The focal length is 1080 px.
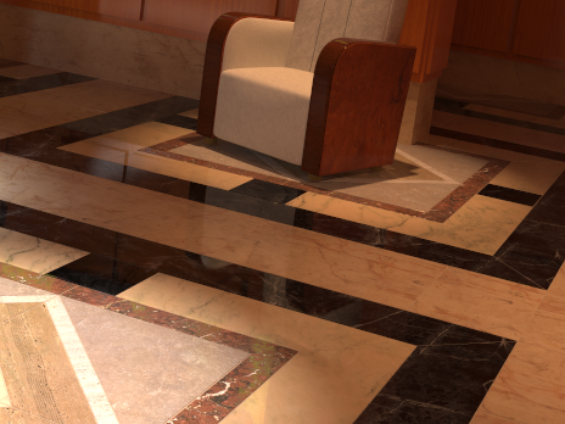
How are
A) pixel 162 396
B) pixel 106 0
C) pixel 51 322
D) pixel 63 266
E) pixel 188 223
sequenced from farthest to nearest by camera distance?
pixel 106 0
pixel 188 223
pixel 63 266
pixel 51 322
pixel 162 396

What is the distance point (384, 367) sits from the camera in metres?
2.82

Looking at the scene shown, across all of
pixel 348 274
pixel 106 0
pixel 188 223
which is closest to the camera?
pixel 348 274

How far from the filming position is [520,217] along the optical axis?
172 inches

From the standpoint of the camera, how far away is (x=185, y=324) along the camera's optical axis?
2.91 m

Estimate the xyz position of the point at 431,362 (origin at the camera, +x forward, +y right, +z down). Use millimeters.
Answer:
(2886, 389, 387)

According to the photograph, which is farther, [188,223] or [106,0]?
[106,0]

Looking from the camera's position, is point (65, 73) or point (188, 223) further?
point (65, 73)

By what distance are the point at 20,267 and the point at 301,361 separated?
90 cm

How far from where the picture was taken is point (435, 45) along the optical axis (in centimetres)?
527

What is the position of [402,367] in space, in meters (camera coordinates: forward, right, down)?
(2.83, 0.31, 0.39)

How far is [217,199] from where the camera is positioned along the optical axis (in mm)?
4058

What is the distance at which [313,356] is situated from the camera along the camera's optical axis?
2826 mm

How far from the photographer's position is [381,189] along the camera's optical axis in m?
4.50

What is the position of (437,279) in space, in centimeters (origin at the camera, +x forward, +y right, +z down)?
(352, 50, 21)

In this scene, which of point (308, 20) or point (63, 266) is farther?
point (308, 20)

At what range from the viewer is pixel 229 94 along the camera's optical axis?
15.4 ft

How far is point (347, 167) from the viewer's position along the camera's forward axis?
4539mm

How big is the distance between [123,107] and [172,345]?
2788 mm

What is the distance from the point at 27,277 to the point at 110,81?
3078mm

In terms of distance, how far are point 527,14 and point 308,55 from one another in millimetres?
2798

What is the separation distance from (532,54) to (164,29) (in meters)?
2.71

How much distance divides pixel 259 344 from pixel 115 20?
11.3 feet
